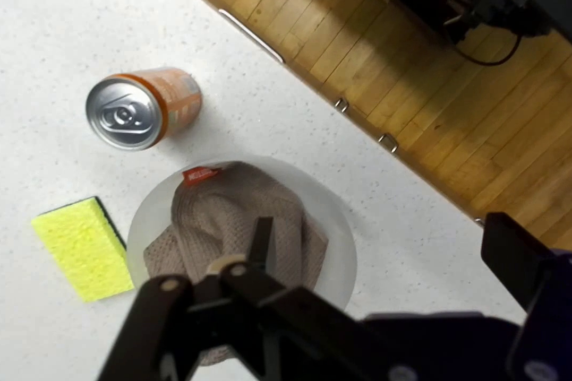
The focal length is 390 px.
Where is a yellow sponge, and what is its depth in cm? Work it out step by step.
Location: (75, 231)
Edges: (62, 207), (110, 295)
Span in the image = sqrt((110 - 62)^2 + (295 - 207)^2) = 100 px
Real span: about 10.9 cm
Distance from the camera = focal length * real span / span in the image = 390 * 10.9 / 100 = 42.5 cm
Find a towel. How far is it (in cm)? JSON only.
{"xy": [221, 203], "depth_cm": 33.6}
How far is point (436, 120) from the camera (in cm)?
126.0
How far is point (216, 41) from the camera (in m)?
0.36
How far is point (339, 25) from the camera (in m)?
1.17
